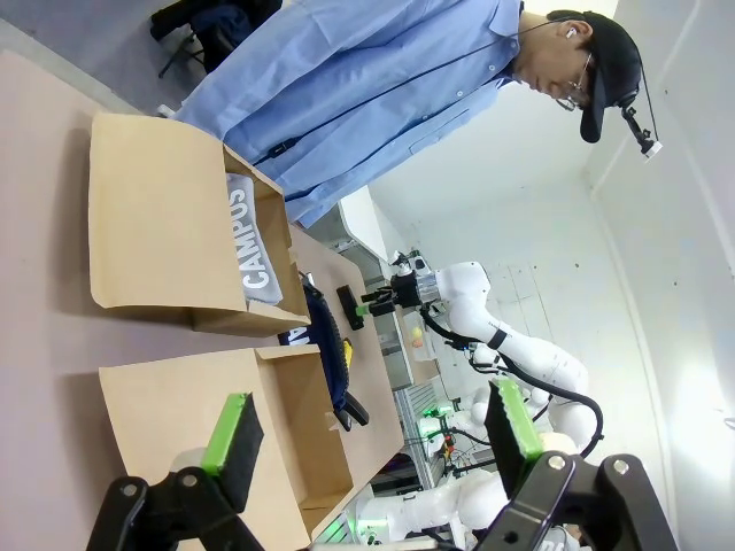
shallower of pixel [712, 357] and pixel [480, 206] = pixel [712, 357]
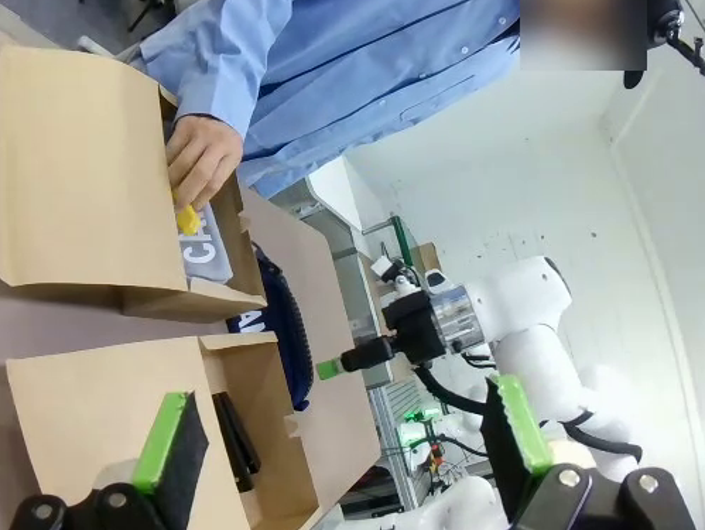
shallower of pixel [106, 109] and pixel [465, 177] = pixel [106, 109]
